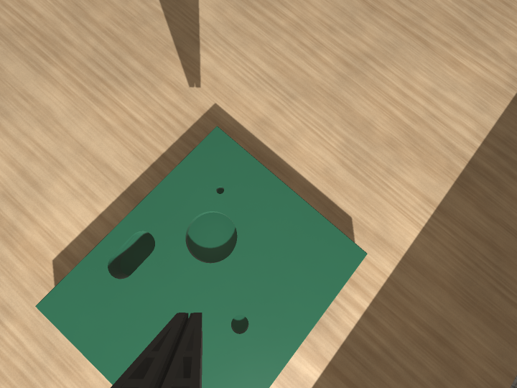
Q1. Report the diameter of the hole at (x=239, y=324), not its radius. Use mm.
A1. 13

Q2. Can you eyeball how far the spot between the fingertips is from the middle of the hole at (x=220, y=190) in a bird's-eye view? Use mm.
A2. 75

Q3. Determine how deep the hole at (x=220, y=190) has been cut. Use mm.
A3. 9

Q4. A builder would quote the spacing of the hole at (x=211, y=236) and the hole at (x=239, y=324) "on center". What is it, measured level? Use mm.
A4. 66

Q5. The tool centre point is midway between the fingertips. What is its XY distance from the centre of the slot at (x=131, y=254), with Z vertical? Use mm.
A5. 67

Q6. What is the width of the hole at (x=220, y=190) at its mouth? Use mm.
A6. 6

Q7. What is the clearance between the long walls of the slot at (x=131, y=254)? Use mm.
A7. 20

